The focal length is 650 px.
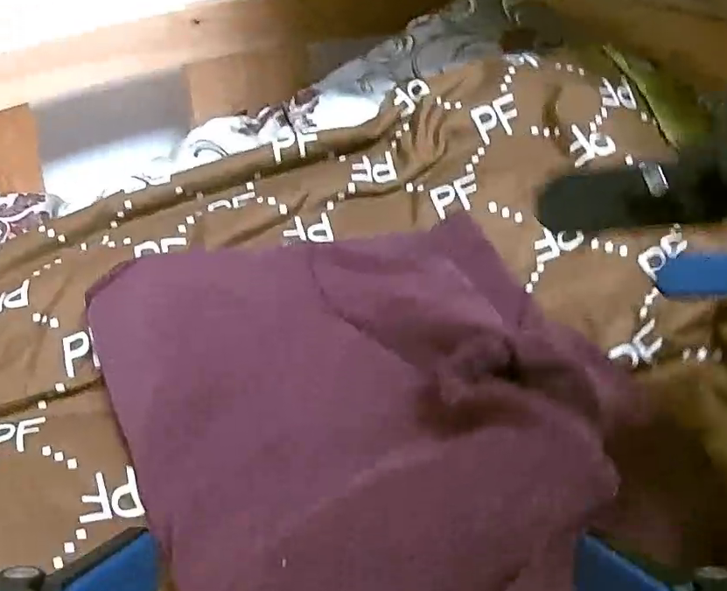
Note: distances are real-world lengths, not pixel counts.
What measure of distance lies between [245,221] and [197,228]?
31mm

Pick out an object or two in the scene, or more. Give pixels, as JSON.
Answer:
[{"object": "small maroon knit garment", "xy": [325, 400]}]

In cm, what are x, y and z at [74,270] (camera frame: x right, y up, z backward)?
(-17.9, 1.9, -37.7)

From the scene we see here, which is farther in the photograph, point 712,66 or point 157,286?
point 712,66

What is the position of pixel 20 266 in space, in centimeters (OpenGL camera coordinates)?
(-23.8, 2.6, -40.7)

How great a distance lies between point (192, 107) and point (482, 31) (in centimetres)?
26.8

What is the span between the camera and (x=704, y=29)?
50.0 cm

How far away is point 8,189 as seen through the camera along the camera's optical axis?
502 mm

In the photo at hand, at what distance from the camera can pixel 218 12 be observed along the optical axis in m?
0.540

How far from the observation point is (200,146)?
534 millimetres

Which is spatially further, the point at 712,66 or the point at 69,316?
the point at 712,66

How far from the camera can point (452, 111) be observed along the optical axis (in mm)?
455

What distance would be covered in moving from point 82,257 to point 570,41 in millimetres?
431

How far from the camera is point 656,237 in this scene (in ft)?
1.218

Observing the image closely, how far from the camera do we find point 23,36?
506 millimetres

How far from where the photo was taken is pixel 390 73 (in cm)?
53.5

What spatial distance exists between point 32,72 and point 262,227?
0.269 m

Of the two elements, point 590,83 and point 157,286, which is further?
point 590,83
